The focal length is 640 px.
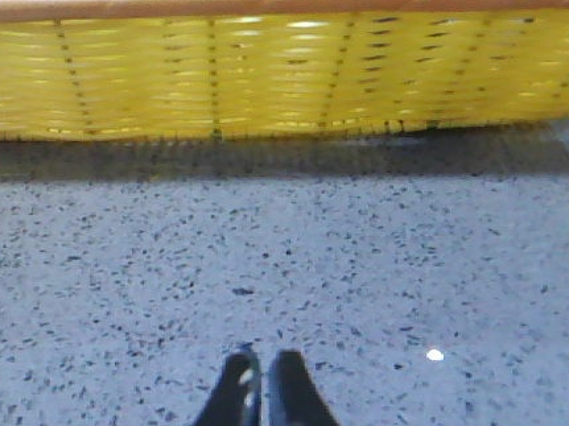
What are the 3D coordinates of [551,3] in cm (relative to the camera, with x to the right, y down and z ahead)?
(7.5, -5.9, 18.9)

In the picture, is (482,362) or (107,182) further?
(107,182)

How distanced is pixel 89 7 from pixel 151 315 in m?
0.087

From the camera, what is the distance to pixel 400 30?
0.195 m

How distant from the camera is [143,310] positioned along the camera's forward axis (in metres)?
0.181

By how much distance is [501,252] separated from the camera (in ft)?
0.677

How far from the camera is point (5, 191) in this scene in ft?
0.736

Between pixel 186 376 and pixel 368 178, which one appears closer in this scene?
pixel 186 376

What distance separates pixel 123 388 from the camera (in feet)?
0.526

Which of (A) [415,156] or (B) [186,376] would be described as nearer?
(B) [186,376]

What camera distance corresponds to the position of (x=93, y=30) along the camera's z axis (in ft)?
0.612

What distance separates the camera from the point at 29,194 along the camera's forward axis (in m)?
0.223

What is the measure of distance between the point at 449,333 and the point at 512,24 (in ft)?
0.304

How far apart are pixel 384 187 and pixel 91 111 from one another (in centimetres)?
10.6

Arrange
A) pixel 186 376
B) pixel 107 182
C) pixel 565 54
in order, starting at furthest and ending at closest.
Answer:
pixel 107 182 > pixel 565 54 > pixel 186 376

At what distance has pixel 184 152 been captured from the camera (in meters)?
0.248

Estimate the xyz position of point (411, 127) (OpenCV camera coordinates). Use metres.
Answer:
(0.047, -0.032, 0.245)

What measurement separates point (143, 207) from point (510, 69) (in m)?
0.130

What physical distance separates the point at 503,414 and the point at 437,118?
0.116 meters

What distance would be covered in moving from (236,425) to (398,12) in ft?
0.454

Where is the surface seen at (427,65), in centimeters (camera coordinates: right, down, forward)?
(4.6, -4.7, 21.1)

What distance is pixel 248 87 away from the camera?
216 mm

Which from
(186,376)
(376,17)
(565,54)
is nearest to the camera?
(186,376)
